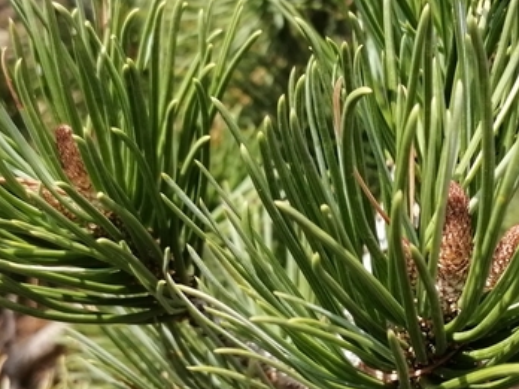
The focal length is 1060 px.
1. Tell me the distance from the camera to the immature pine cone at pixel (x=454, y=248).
Around 17.7 centimetres.
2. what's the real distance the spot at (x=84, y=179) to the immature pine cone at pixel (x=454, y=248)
Approximately 7.3 centimetres.
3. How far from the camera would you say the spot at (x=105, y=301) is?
Roughly 21.2 centimetres.
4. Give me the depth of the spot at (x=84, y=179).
20.3 centimetres or so.
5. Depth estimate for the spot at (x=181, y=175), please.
Looks like 21.2 centimetres.
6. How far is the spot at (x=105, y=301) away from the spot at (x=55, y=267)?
Around 1.6 centimetres, point to point.
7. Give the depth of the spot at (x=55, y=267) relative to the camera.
Close to 20.1 centimetres.
